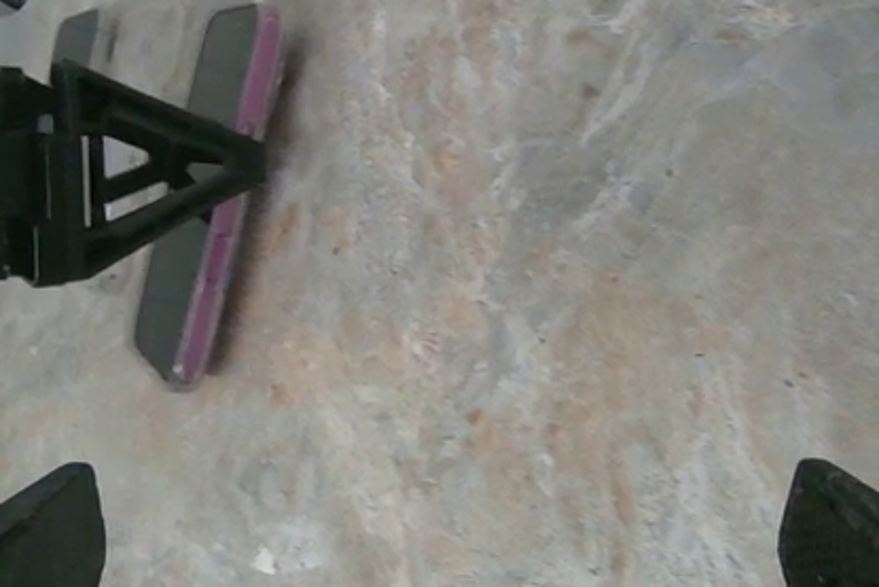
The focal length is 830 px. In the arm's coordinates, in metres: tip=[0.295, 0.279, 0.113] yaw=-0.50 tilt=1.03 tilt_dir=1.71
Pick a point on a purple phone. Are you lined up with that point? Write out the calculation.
Purple phone: pixel (238, 75)
Going straight down, the gripper lands at: (811, 487)
Error right in the picture ≈ -0.190 m
Error up in the picture ≈ 0.150 m
Picture right, in the arm's axes = (cos(yaw), sin(yaw)) = (cos(-0.50), sin(-0.50)) = (0.878, -0.479)
Picture up, in the arm's axes = (-sin(yaw), cos(yaw)) = (0.479, 0.878)
Move = error right · picture right + error up · picture up = -0.190 · (0.878, -0.479) + 0.150 · (0.479, 0.878) = (-0.095, 0.223) m
Target = tip + move = (0.295, 0.279) + (-0.095, 0.223) = (0.200, 0.502) m
Length of the move = √((-0.095)² + 0.223²) = 0.242 m
Lined up (within 0.02 m)? 0.242 ≥ 0.02, so no
